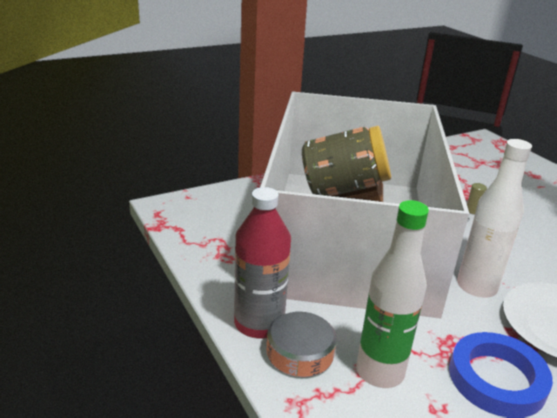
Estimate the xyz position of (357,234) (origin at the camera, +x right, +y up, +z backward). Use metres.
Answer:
(0.101, -0.033, -0.725)

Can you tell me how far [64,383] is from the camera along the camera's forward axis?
1831 millimetres

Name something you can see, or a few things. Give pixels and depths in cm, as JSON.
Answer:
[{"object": "jar", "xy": [345, 161], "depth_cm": 75.9}, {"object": "bottle", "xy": [261, 266], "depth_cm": 66.5}]

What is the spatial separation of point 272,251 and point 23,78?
167.48 inches

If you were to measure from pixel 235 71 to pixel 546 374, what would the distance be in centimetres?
432.2

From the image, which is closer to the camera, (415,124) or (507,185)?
(507,185)

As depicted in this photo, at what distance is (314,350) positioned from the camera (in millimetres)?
664

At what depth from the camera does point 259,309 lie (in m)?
0.70

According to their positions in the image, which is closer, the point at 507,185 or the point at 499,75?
the point at 507,185

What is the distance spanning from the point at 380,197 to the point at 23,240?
2.12 m

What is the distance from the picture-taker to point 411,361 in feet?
2.31

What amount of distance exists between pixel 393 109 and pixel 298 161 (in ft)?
0.68

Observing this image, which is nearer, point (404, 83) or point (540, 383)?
point (540, 383)

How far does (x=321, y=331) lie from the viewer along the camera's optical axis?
0.69 m

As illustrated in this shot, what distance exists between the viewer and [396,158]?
106.9cm

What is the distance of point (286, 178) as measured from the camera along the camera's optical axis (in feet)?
3.52

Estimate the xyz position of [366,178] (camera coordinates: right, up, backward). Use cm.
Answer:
(12.0, 4.2, -76.5)

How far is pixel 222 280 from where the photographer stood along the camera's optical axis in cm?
82.2
